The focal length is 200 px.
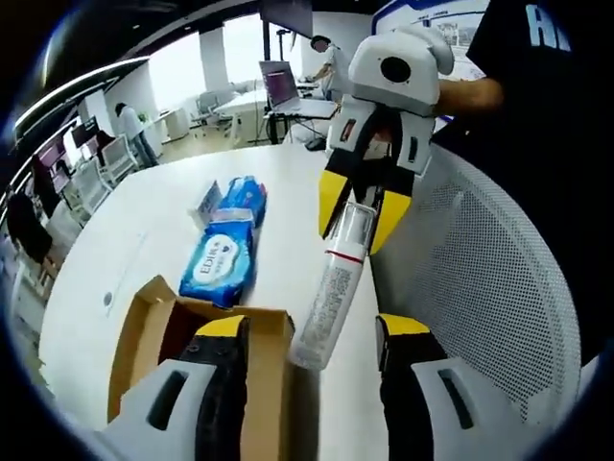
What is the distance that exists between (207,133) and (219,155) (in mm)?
3902

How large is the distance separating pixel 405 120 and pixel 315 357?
0.192 meters

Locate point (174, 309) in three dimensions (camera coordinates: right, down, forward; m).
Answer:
(-0.178, 0.102, 0.198)

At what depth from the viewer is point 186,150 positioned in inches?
121.77

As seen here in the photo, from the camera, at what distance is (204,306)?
0.210m

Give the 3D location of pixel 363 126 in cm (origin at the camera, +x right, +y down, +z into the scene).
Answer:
(4.1, -8.6, 15.1)

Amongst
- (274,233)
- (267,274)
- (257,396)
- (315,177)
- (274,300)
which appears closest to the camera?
(257,396)

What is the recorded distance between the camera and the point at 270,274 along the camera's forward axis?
34.3 cm

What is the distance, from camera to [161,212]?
486mm

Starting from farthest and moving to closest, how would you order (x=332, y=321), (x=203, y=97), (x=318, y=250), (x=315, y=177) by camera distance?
(x=203, y=97) → (x=315, y=177) → (x=318, y=250) → (x=332, y=321)

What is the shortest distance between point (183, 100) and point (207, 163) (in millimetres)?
5040

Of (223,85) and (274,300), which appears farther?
(223,85)

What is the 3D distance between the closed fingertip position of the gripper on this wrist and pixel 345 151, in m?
0.118

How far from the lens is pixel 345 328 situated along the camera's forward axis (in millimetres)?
271

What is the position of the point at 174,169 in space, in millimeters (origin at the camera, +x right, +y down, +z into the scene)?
(-600, -255, 691)

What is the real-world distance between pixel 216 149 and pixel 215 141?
0.479 meters

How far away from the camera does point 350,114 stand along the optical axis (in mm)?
152

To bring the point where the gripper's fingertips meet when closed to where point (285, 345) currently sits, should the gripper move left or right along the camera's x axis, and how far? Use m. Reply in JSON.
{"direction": "left", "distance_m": 0.027}

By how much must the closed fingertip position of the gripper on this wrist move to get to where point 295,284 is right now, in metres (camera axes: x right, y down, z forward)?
(-0.028, 0.041, 0.203)

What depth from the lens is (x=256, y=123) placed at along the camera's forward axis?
8.793ft

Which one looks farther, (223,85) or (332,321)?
(223,85)

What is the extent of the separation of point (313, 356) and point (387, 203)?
115 millimetres

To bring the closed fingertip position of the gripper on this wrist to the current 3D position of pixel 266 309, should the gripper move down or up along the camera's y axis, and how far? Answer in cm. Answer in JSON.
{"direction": "down", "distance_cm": 3.6}

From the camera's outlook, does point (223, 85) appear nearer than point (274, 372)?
No

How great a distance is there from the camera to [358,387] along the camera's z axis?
20.6 centimetres

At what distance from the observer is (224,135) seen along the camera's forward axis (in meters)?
3.345

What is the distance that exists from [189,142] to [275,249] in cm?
440.7
